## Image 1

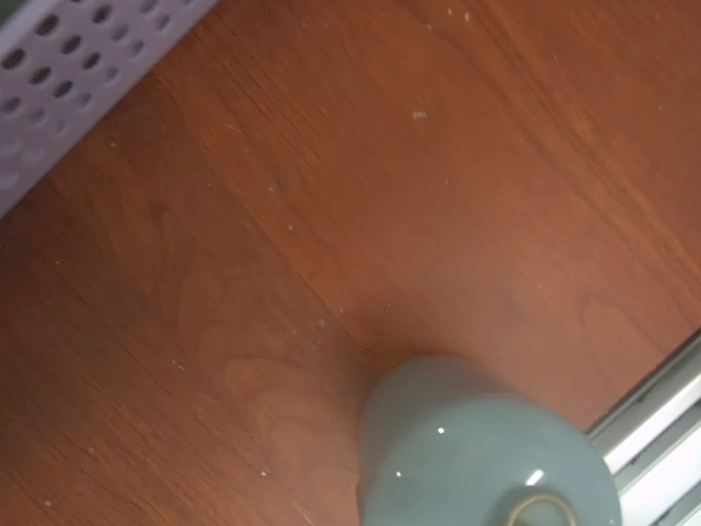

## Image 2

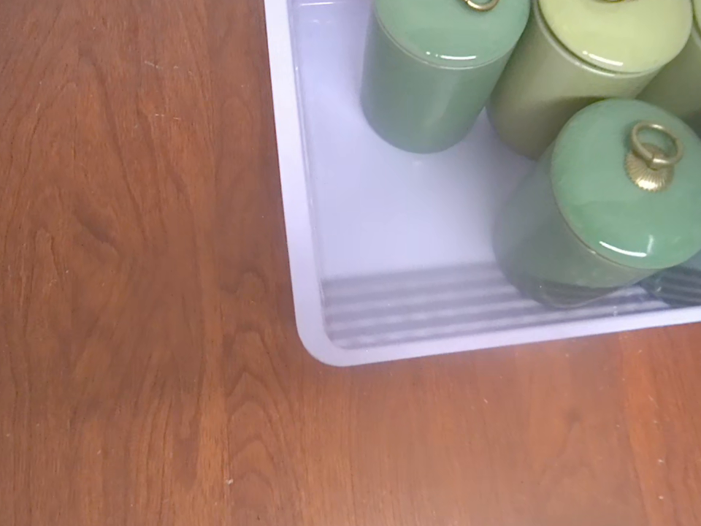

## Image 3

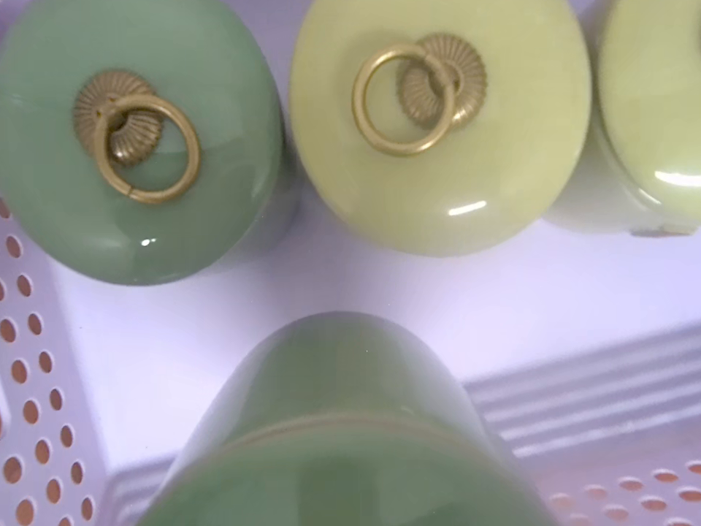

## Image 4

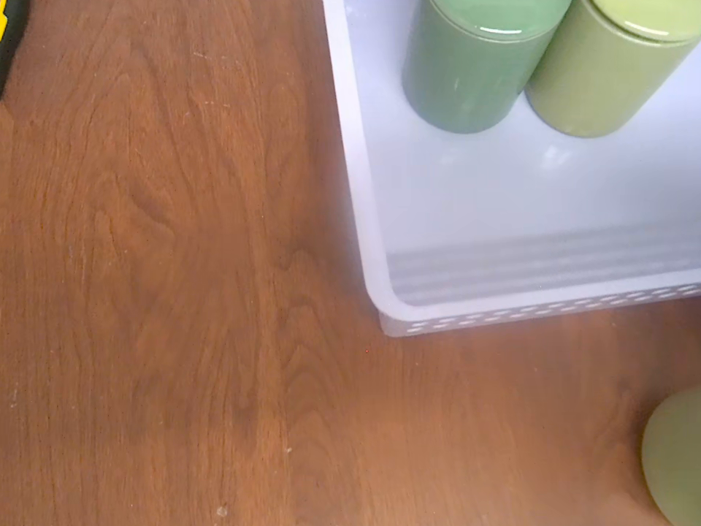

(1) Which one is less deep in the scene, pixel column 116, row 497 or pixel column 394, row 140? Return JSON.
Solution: {"estimate": "pixel column 116, row 497"}
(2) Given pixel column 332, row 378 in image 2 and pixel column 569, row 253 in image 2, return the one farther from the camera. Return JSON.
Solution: {"estimate": "pixel column 332, row 378 in image 2"}
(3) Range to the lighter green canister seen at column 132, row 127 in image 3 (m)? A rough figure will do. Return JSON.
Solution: {"estimate_m": 0.13}
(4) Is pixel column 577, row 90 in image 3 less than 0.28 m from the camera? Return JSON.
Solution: {"estimate": true}
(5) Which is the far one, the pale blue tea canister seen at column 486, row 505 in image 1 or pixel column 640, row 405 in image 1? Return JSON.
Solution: {"estimate": "pixel column 640, row 405 in image 1"}
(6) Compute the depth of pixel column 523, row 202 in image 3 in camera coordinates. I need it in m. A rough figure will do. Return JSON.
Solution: {"estimate_m": 0.13}
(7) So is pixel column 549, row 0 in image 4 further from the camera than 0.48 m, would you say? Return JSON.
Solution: {"estimate": false}
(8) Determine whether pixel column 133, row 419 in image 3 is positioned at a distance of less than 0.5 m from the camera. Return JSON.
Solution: {"estimate": true}
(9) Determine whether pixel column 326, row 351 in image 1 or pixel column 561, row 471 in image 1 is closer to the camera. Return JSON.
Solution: {"estimate": "pixel column 561, row 471 in image 1"}
